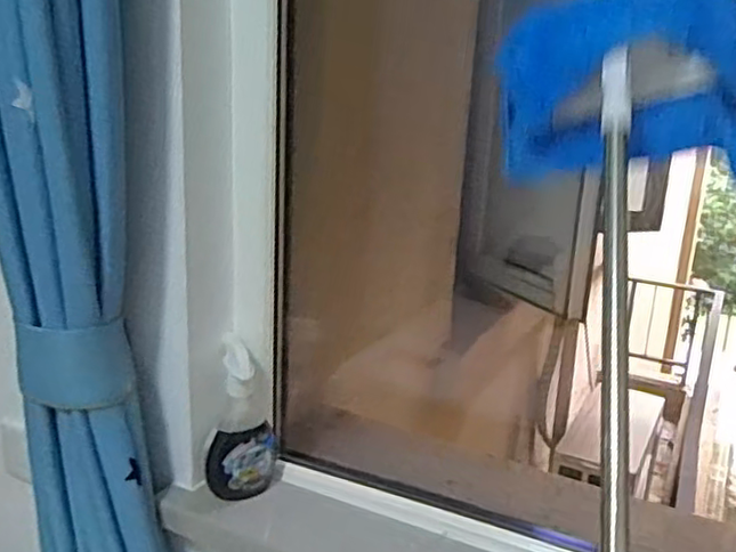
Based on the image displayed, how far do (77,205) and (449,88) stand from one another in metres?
0.849

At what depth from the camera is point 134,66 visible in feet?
2.444

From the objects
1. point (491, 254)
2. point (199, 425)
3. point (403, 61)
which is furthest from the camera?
point (491, 254)

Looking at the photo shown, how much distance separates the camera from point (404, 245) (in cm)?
141.5

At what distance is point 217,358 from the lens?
88.5 cm

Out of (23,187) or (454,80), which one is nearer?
(23,187)

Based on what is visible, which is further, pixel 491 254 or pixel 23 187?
pixel 491 254

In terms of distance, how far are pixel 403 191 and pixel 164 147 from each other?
627 mm

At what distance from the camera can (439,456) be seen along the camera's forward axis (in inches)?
41.69

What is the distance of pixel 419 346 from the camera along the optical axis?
5.288ft

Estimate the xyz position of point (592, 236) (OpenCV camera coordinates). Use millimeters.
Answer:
(535, -94, 1693)

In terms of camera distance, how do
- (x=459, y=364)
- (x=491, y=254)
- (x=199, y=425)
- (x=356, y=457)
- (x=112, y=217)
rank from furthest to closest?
(x=491, y=254)
(x=459, y=364)
(x=356, y=457)
(x=199, y=425)
(x=112, y=217)

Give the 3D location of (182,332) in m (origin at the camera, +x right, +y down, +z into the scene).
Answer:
(-0.217, 0.066, 0.853)

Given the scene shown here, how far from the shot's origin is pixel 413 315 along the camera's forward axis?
1.524m

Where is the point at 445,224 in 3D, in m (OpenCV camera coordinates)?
(0.162, -0.108, 1.495)

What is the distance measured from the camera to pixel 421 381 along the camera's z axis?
1667mm

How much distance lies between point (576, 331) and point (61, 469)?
75.61 inches

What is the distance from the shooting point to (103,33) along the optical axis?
70.9 centimetres

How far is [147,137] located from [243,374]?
28.5 cm

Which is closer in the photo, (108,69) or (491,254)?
(108,69)

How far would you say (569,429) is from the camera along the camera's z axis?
7.938 ft

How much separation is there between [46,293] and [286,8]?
0.412 meters

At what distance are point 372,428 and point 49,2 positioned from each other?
714 mm
